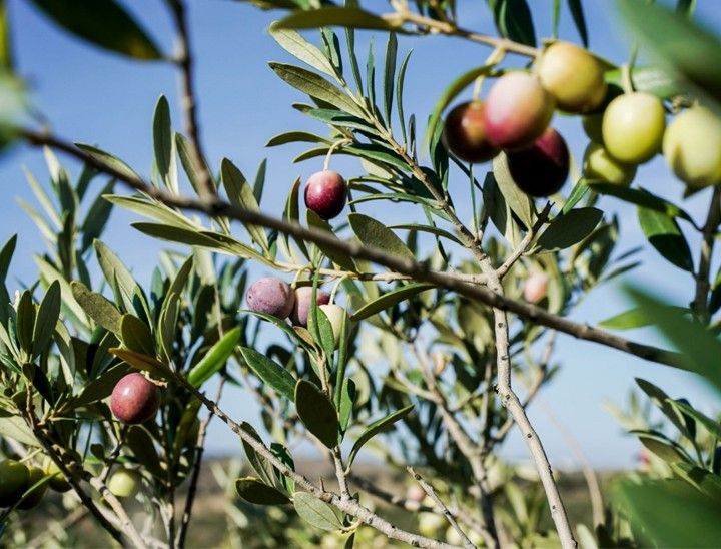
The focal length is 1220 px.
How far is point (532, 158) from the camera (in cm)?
40.1
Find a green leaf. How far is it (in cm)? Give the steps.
Pixel: (334, 19)
Endpoints: (275, 23), (397, 27)
Apparent size = √((397 - 275)² + (27 - 23)²) = 122 px
Actual size ≈ 3.5 cm
Depth = focal length · actual size / apparent size = 1220 · 3.5 / 122 = 35.0 cm
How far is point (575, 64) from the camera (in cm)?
36.7
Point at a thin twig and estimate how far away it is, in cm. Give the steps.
Pixel: (365, 254)
Endpoints: (24, 134), (680, 365)
Apparent size = √((680 - 24)² + (365 - 134)²) = 695 px
Actual size ≈ 18.3 cm
Depth = focal length · actual size / apparent size = 1220 · 18.3 / 695 = 32.1 cm
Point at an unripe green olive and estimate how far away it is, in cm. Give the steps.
Pixel: (634, 127)
Endpoints: (626, 162), (642, 91)
Apparent size = √((642 - 626)² + (162 - 91)²) = 73 px
Actual size ≈ 2.2 cm
Depth = focal length · actual size / apparent size = 1220 · 2.2 / 73 = 36.8 cm
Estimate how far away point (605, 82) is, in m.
0.379
